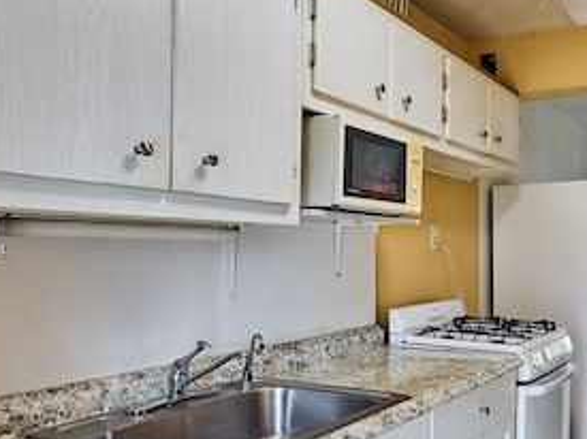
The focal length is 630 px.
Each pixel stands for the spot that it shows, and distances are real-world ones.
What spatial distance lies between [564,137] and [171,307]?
12.7ft

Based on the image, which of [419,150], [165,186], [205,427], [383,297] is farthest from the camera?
[383,297]

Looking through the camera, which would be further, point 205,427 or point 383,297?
point 383,297

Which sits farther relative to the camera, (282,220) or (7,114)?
(282,220)

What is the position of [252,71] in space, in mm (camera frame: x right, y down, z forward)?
(-81, -349, 1571)

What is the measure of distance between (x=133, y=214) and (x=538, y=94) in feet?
8.11

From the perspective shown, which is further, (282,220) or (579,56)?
(579,56)

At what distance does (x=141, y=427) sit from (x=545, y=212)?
99.6 inches

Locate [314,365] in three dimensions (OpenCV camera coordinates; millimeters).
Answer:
(83, 489, 2107)

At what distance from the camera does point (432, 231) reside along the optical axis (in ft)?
9.82

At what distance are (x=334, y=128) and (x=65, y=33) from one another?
74cm

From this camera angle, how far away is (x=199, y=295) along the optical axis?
1.83m

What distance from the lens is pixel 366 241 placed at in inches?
98.7

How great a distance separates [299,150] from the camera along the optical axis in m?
1.71

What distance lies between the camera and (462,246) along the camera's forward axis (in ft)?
10.7

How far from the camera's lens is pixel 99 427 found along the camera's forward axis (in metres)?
1.46

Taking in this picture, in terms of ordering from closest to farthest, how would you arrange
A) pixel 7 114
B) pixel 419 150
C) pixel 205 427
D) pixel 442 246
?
1. pixel 7 114
2. pixel 205 427
3. pixel 419 150
4. pixel 442 246

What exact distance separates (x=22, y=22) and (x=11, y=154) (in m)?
0.22

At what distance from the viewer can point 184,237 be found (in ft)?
5.83

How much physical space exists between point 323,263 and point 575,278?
1630mm

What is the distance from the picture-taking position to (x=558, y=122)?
14.7 ft

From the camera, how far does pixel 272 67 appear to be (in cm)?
163

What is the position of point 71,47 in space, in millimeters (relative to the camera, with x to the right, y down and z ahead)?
(-371, -297, 1224)
